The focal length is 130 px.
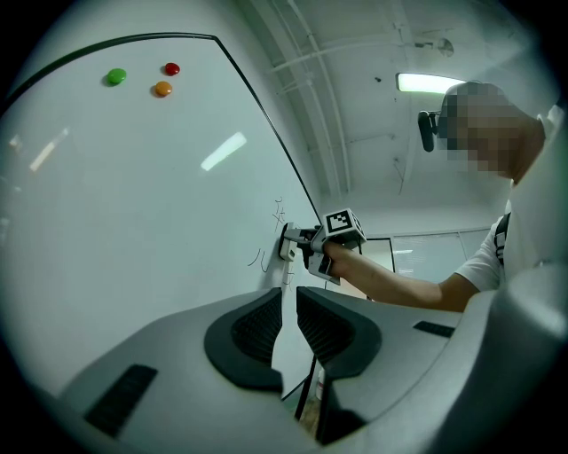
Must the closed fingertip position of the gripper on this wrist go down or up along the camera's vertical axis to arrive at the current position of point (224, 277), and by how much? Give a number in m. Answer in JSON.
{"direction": "down", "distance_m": 0.034}

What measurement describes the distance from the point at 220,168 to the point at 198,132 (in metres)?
0.072

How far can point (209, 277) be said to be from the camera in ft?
0.586

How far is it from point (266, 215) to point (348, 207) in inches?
90.87

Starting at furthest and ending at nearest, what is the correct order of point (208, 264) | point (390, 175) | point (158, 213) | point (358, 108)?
point (390, 175) > point (358, 108) > point (208, 264) > point (158, 213)

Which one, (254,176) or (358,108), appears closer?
(254,176)

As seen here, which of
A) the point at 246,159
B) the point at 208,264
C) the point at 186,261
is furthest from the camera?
the point at 246,159

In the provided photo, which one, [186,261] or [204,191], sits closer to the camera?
[186,261]

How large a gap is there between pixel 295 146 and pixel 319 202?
1.184 metres

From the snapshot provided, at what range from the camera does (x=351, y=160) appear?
2011mm

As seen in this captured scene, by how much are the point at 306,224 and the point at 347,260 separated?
1.012 feet

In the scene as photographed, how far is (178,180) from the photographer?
150mm

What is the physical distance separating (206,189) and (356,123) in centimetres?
220.2

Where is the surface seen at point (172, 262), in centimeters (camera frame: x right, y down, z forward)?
(-14.0, 4.8, 13.7)

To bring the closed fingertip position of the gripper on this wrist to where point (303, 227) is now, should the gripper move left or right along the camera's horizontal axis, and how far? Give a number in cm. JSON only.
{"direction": "right", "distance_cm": 7.1}

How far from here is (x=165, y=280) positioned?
0.125 metres

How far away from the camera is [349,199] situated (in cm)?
234.3

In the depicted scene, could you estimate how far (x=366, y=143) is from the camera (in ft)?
5.515

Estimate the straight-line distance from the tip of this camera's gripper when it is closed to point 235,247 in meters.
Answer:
0.153

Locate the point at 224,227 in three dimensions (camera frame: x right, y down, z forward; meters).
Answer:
(-0.099, 0.006, 0.215)

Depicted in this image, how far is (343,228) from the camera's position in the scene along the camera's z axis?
265mm

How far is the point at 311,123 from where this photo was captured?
1627 mm

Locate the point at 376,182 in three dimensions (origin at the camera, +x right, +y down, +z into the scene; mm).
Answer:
(1768, -800, 2199)

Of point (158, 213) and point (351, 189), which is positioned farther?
point (351, 189)

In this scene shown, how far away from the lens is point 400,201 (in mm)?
1878

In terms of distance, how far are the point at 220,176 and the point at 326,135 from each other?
5.798 feet

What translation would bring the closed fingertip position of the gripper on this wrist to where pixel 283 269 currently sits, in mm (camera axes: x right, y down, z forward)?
(-9, 72, 253)
